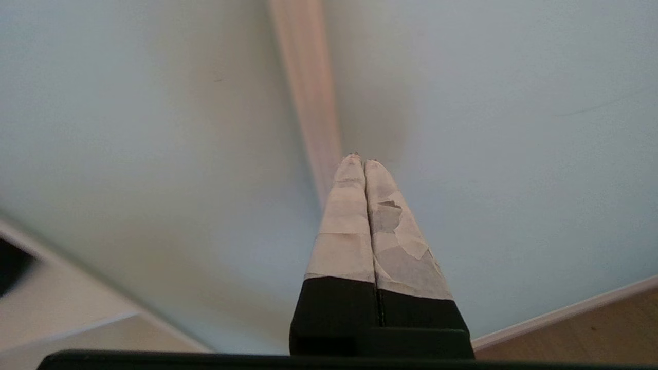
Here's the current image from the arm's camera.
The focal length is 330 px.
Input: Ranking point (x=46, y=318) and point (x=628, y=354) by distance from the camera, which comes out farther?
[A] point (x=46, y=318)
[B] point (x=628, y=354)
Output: B
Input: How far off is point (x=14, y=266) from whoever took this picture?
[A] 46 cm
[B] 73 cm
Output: A
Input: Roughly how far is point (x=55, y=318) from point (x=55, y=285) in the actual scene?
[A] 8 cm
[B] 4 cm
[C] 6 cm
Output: C
